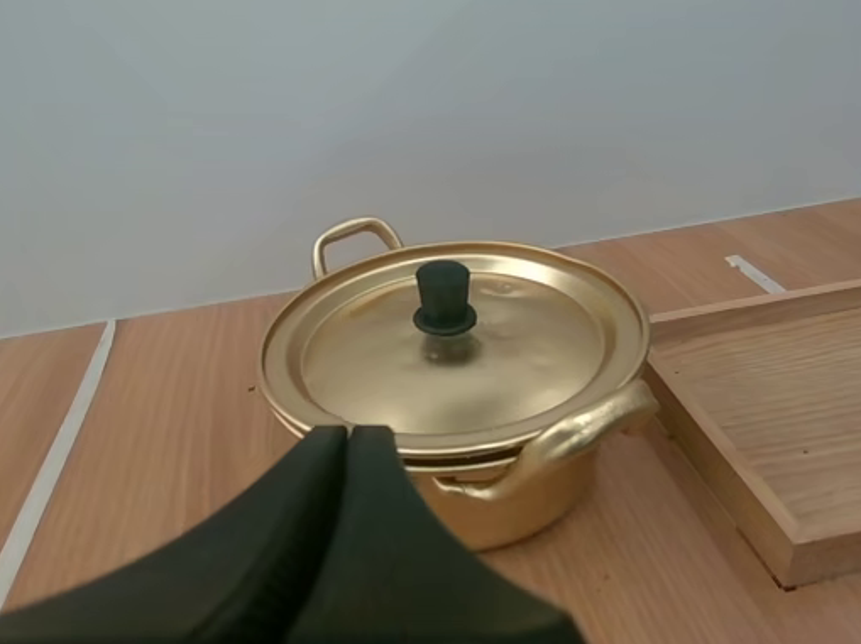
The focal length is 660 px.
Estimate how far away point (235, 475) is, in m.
0.331
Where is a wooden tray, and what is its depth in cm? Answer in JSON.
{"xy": [806, 401], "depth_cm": 32.5}
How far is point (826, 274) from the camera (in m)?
0.445
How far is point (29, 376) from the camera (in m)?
0.431
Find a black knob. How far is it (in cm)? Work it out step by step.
Location: (445, 313)
Endpoints: (445, 261), (445, 335)
Apparent size = 335 - 261 = 74 px
Actual size ≈ 3.2 cm
Depth = focal length * actual size / apparent size = 660 * 3.2 / 74 = 28.5 cm
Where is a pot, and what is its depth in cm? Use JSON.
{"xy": [498, 352], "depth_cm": 27.4}
